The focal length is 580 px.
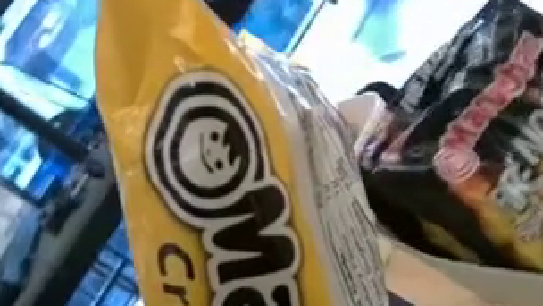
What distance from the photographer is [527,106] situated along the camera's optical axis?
0.31 metres

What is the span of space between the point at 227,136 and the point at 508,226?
27.7 cm

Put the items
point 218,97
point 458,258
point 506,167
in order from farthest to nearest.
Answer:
point 458,258 > point 506,167 > point 218,97

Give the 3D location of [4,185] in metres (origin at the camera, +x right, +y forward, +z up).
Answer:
(-1.408, 2.944, -0.167)

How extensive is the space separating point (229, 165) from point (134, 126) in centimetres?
1.2

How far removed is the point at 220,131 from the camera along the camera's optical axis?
67 mm

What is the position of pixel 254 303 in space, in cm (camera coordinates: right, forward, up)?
(-0.2, 6.9, -1.8)

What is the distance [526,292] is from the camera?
0.30 metres

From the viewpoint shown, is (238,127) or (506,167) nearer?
(238,127)

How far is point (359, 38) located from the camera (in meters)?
3.45

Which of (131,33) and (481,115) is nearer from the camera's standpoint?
(131,33)

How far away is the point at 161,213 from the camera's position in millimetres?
68

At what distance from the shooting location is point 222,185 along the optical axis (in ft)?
0.22

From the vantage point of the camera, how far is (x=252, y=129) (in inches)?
2.67

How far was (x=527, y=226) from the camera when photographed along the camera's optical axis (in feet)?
1.01

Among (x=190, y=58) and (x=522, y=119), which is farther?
(x=522, y=119)

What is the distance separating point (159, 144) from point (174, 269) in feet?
0.05

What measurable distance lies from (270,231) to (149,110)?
0.02m

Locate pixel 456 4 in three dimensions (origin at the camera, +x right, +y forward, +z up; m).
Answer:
(0.822, 2.754, 0.657)

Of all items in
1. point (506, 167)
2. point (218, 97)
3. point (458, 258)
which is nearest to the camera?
point (218, 97)

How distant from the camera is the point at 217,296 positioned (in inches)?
2.70

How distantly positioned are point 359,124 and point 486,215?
214mm

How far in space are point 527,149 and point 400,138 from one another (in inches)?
2.50
